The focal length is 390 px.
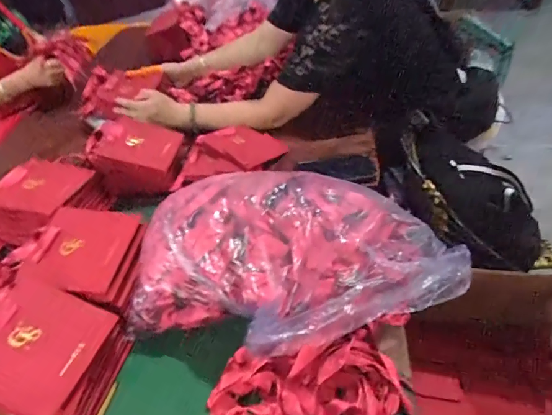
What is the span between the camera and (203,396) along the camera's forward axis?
1.707 feet

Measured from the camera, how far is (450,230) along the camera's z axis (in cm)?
75.7

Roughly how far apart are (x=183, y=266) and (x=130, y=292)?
3.76 inches

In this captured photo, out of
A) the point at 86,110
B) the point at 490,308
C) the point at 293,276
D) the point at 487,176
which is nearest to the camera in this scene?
the point at 293,276

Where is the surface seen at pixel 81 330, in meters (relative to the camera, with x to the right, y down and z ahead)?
(-0.253, 0.159, 0.512)

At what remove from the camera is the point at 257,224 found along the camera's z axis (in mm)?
493

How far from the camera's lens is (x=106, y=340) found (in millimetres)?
517

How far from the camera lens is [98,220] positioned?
2.034 ft

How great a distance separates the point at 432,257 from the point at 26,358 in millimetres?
519

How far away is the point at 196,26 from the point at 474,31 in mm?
832

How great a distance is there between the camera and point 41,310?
514 mm

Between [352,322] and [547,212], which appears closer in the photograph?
[352,322]

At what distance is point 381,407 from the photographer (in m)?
0.467

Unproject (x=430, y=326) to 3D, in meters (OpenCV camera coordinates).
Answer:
(0.310, 0.239, 0.793)

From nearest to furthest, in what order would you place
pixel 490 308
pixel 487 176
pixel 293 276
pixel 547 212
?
pixel 293 276
pixel 490 308
pixel 487 176
pixel 547 212

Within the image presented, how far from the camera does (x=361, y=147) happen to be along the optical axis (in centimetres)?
91.7

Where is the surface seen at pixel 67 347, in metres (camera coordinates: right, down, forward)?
(-0.262, 0.176, 0.495)

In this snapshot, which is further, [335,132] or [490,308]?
[335,132]

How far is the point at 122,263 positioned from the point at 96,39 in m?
1.707

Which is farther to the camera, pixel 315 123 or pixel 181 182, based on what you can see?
pixel 315 123

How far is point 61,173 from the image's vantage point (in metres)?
0.728

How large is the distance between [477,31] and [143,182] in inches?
38.51

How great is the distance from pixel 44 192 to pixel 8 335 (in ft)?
0.921
